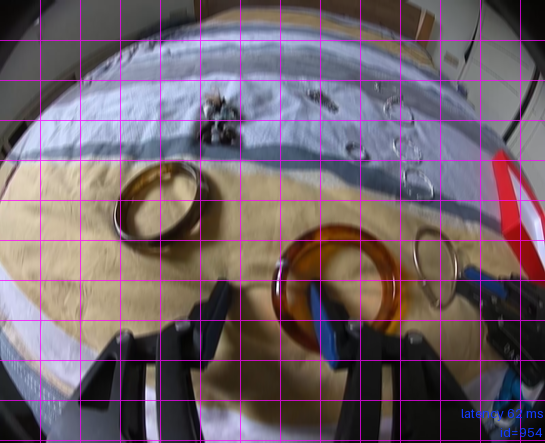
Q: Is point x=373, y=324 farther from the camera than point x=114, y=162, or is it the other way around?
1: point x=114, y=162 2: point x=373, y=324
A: 1: point x=114, y=162
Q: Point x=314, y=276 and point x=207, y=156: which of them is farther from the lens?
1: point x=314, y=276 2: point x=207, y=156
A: 2: point x=207, y=156
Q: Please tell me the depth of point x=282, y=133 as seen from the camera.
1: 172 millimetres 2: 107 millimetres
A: 1: 172 millimetres
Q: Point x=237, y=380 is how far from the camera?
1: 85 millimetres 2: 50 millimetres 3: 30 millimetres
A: 1: 85 millimetres
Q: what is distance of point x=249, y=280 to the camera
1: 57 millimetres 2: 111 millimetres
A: 2: 111 millimetres
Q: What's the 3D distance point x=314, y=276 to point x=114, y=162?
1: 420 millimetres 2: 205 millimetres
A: 2: 205 millimetres
